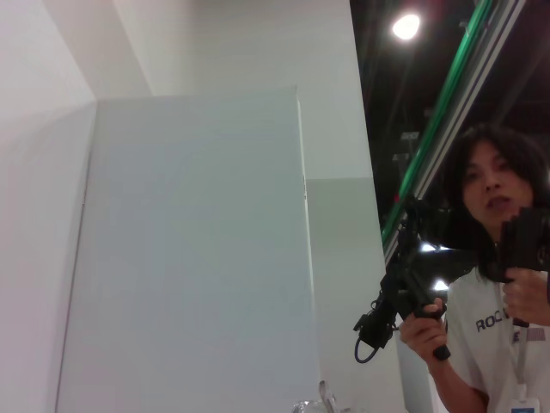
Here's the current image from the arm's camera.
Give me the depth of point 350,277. About 1897 millimetres
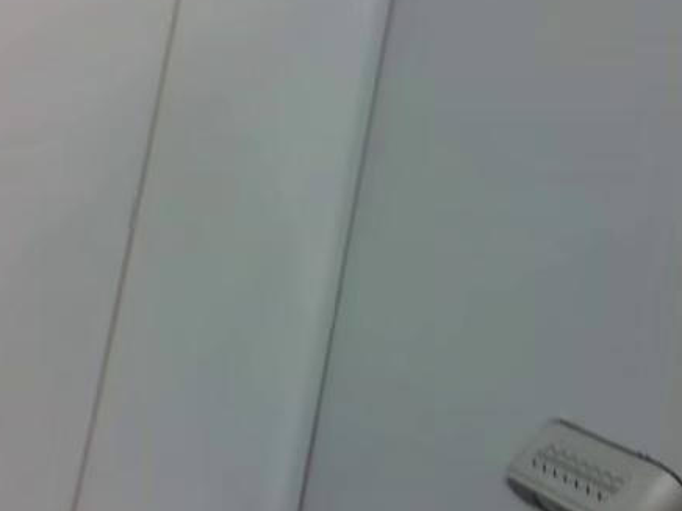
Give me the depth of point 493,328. About 991 millimetres
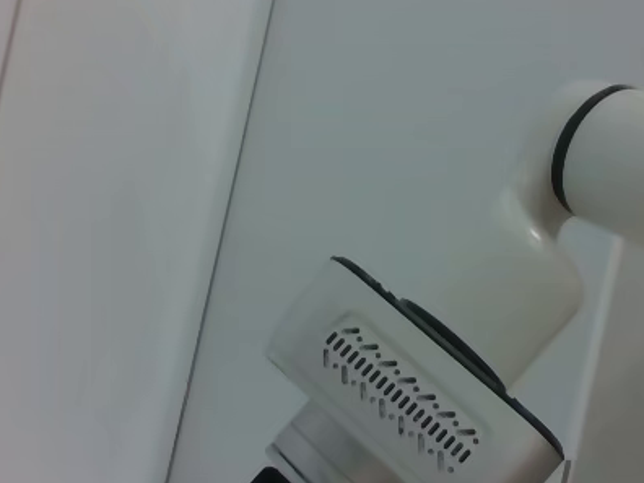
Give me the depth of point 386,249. About 985 millimetres
